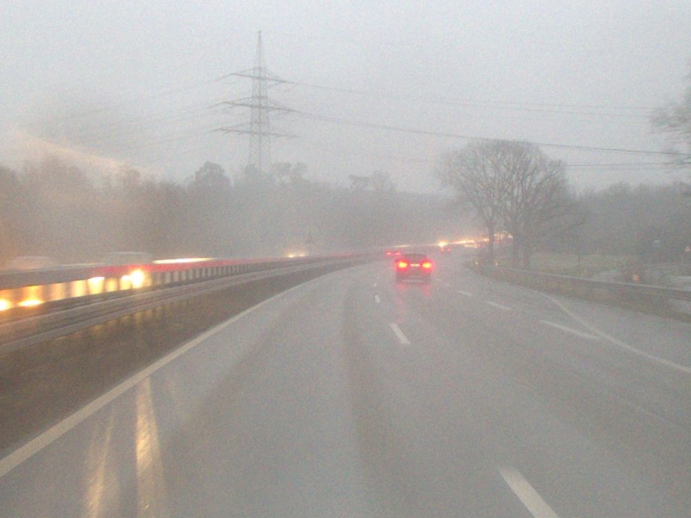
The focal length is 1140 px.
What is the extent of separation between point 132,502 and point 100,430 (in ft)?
11.1

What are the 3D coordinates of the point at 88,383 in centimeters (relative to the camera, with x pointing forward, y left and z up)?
(1290, 289, -134)

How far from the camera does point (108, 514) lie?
269 inches

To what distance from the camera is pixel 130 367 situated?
1485cm

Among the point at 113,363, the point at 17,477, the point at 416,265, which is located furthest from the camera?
the point at 416,265

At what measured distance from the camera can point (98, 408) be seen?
36.3 ft

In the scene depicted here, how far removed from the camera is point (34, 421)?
10.1 meters

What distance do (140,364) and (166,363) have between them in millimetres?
388

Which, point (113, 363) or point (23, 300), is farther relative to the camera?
point (113, 363)

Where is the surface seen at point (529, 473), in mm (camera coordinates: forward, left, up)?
(8057, -1291, -1439)

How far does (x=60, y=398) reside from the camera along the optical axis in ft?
37.6

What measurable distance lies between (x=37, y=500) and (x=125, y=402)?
4847mm

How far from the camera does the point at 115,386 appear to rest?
42.9 ft

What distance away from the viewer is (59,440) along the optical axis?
9.34 m

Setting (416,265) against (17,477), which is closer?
(17,477)

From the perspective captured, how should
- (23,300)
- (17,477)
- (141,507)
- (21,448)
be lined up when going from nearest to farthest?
1. (141,507)
2. (17,477)
3. (21,448)
4. (23,300)

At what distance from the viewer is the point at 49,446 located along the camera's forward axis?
9.16 m

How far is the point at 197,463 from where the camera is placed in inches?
327

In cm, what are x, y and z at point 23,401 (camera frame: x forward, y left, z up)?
(1118, 313, -132)

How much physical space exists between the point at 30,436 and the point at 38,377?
402 cm

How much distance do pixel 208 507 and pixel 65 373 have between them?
7131 millimetres

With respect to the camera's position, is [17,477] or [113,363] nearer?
[17,477]

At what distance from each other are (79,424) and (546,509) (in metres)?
4.76
